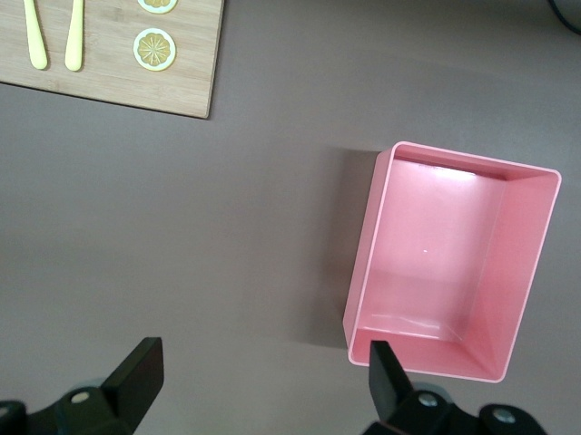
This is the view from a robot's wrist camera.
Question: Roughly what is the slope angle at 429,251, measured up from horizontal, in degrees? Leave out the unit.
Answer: 0

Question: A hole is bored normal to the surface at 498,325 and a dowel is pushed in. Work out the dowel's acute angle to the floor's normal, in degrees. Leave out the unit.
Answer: 88

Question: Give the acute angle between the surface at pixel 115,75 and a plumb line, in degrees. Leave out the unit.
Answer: 88

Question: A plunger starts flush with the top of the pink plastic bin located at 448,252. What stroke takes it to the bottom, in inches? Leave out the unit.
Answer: 3.9

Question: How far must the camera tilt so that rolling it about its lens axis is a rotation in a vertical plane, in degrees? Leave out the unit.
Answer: 81

